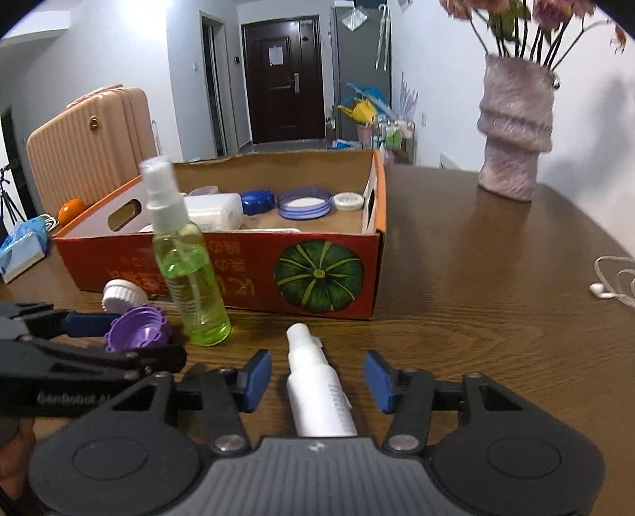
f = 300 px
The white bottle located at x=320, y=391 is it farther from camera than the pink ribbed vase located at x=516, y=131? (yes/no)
No
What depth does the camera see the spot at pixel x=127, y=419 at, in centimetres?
6.0cm
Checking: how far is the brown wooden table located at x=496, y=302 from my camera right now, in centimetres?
21.9cm
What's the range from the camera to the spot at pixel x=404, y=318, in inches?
8.4in
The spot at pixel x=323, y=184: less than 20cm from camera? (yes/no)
No
